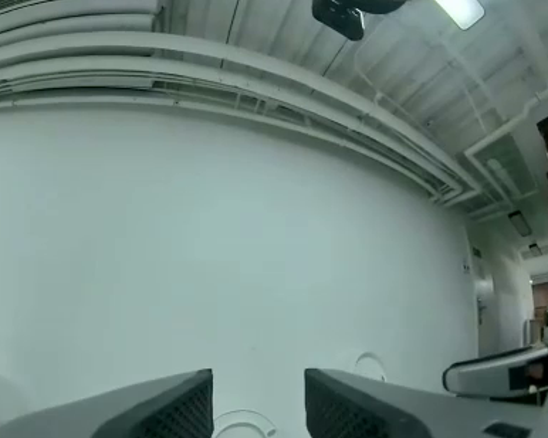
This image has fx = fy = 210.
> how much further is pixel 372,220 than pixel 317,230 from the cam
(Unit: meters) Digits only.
0.26
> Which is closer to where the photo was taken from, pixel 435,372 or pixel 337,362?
pixel 337,362
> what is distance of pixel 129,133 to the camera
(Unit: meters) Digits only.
1.24
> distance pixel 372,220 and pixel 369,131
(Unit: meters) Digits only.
0.69
